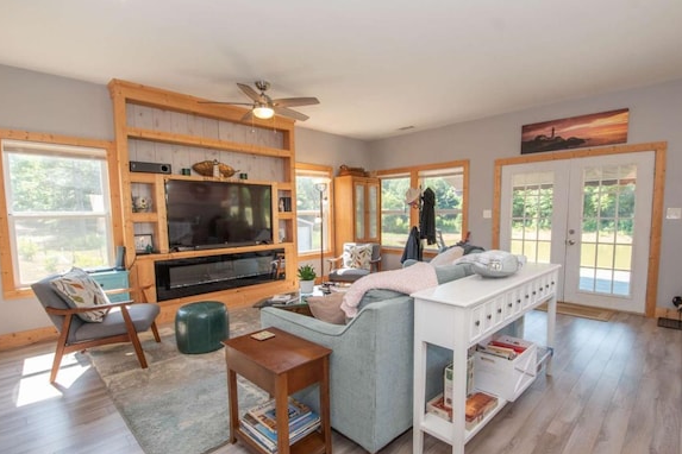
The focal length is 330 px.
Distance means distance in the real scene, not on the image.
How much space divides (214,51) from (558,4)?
2685mm

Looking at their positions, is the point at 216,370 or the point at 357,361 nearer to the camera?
the point at 357,361

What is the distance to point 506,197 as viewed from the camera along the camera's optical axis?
492 centimetres

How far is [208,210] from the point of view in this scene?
436 cm

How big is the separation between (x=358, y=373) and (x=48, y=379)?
8.58 feet

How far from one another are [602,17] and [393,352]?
2.85 metres

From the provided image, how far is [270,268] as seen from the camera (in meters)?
4.98

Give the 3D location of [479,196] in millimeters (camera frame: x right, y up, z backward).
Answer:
(2184, 474, -5209)

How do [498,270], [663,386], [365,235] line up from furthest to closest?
[365,235], [663,386], [498,270]

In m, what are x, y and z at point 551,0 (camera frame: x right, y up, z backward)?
(1.43, 1.54, -2.25)

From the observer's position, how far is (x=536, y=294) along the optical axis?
2.19 meters

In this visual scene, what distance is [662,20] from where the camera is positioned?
2462 mm

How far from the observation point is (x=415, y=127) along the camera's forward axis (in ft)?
18.7

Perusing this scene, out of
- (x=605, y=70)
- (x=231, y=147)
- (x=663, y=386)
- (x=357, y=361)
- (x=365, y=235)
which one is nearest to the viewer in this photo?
(x=357, y=361)

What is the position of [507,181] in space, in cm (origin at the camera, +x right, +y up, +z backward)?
(248, 67, -489)

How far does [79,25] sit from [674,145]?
5.82m

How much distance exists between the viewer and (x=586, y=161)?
4189 millimetres

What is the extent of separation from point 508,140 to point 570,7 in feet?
8.81

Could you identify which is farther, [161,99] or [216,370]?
[161,99]

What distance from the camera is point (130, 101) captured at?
3893mm

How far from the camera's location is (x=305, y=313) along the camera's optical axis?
84.4 inches

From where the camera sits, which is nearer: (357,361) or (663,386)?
(357,361)

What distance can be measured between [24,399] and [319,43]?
11.3 feet
